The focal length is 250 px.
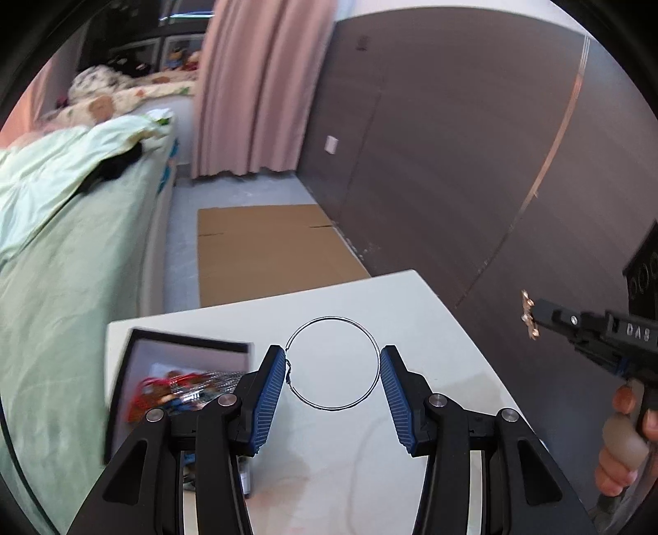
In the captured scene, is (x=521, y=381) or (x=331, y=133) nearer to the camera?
(x=521, y=381)

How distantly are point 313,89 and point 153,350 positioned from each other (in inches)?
63.38

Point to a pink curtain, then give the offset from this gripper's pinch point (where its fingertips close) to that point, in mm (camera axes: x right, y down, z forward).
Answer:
(255, 91), offset (-412, -1102, 906)

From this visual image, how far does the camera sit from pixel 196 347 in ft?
0.57

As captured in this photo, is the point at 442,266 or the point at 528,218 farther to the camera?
the point at 442,266

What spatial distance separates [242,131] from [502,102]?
1.29 metres

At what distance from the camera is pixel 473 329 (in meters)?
0.66

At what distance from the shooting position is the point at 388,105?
794mm

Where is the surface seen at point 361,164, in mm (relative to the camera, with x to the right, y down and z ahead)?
(135, -533, 1014)

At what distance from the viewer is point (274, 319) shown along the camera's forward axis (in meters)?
0.27

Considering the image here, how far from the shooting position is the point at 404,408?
77 millimetres

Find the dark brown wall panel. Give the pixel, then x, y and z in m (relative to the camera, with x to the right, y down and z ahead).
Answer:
(452,144), at (0.369, -0.427, 0.612)

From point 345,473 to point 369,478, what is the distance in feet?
0.07

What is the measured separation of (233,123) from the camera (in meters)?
1.14

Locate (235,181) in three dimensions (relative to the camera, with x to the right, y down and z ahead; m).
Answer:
(-0.604, -0.667, 1.432)

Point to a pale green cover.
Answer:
(62,247)

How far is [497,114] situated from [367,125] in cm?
60.7

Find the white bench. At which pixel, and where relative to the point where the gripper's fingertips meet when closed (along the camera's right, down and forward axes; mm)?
(444, 338), offset (153, 35, 180)

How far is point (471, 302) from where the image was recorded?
658mm

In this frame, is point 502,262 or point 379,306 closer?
point 379,306

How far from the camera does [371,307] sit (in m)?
0.32
